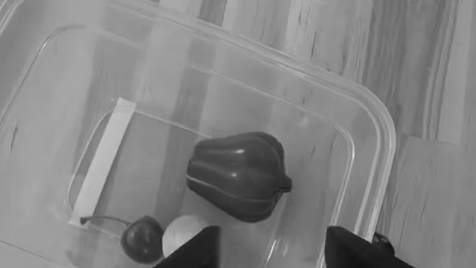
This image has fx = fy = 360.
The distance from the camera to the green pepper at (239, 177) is 18.4 centimetres.
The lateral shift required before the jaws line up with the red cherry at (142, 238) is 6.8 centimetres to the left.
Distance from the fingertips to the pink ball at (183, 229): 9.4 centimetres.
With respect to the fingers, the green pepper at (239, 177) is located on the left.
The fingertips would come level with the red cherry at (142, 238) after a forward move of 7.8 centimetres.
